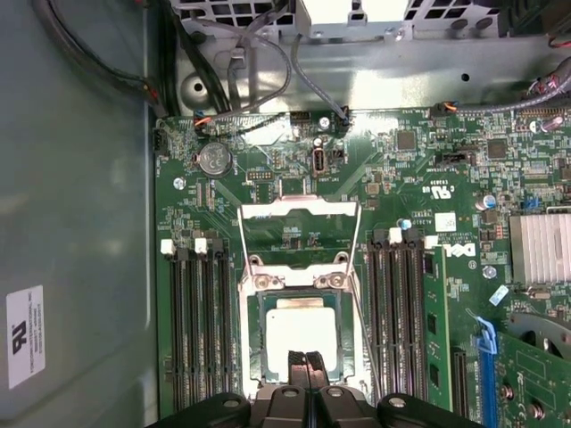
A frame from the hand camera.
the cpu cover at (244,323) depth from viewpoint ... 22.0 centimeters
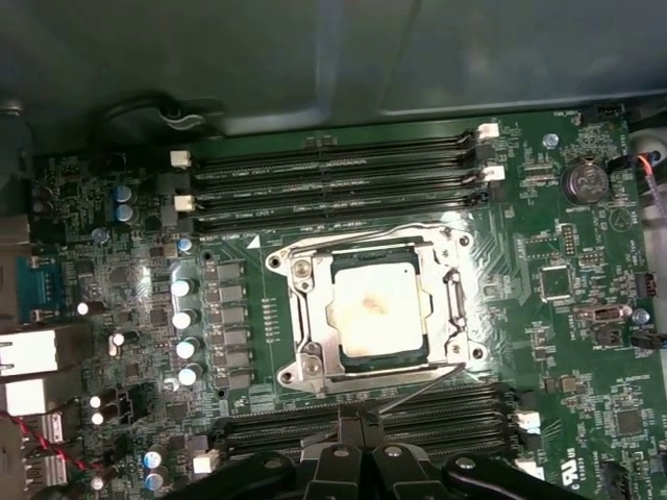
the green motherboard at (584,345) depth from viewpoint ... 20.7 centimeters
